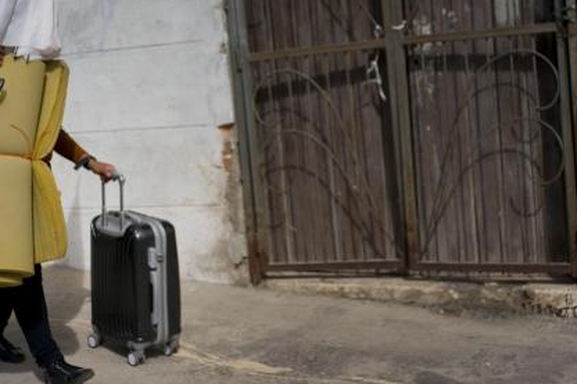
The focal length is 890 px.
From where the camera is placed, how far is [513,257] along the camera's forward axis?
15.6 feet

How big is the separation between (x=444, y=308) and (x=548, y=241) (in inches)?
25.4

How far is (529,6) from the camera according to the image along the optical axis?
4500 millimetres

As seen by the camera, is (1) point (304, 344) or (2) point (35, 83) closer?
(2) point (35, 83)

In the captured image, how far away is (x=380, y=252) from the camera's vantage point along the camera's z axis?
5029 millimetres

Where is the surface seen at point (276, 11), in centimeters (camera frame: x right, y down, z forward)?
(-7, -104, 503)

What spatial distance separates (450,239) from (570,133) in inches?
35.1

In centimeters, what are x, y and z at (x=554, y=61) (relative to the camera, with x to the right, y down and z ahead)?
(134, -66, 445)

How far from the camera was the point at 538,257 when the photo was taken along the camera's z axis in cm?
470

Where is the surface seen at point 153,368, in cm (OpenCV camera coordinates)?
(-63, 82, 418)

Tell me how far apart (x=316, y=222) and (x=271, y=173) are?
15.5 inches

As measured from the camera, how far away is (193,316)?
15.9ft

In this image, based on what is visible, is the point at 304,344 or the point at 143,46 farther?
the point at 143,46

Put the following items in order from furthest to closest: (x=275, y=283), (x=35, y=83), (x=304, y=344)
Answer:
1. (x=275, y=283)
2. (x=304, y=344)
3. (x=35, y=83)

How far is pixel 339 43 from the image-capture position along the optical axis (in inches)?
192

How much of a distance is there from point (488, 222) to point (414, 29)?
111 cm

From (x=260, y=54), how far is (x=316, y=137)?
22.7 inches

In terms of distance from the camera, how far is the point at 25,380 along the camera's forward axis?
405 cm

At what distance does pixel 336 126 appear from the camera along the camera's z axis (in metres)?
5.01

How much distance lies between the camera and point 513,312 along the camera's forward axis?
4.59 metres

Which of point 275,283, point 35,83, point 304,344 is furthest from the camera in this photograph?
point 275,283

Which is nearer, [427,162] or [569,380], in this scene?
[569,380]

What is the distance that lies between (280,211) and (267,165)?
283 mm
